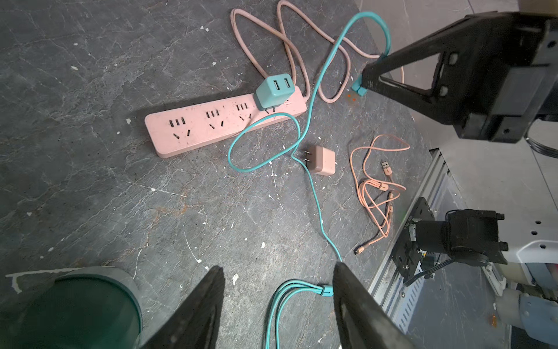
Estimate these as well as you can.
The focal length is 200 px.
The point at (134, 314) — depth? about 13.9 cm
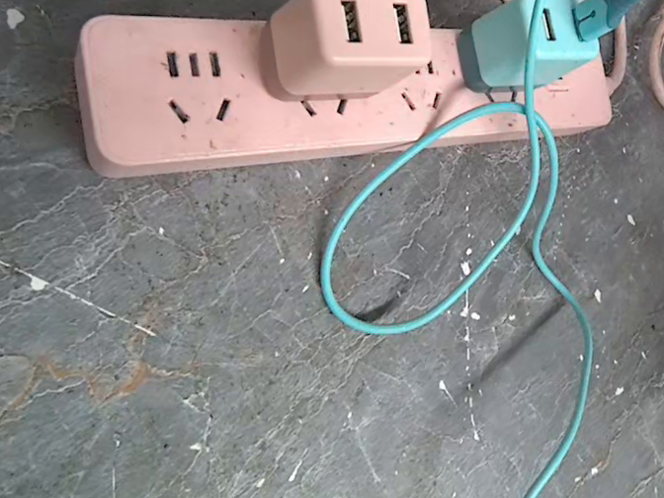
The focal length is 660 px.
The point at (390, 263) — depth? about 28.1 cm
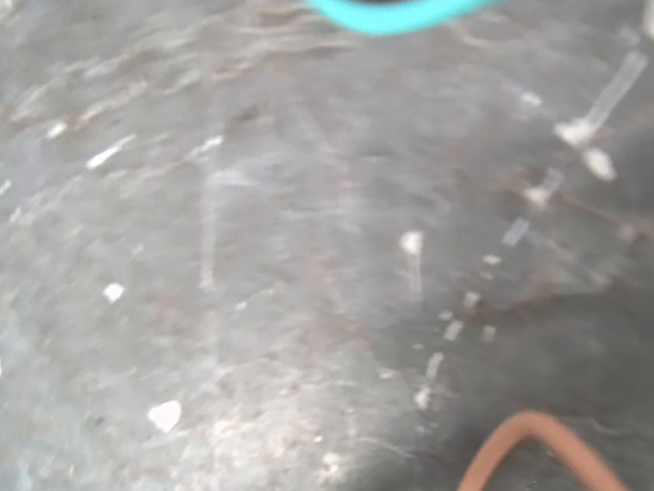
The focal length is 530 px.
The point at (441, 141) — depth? about 9.3 cm
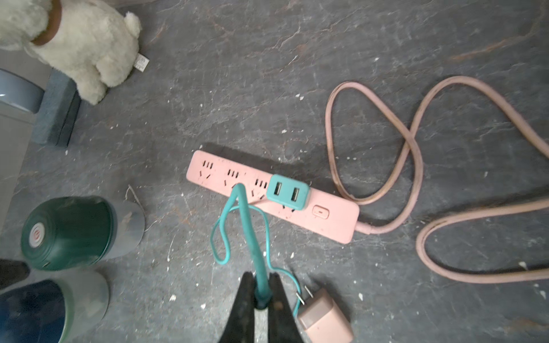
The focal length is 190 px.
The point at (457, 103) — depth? about 22.6 cm
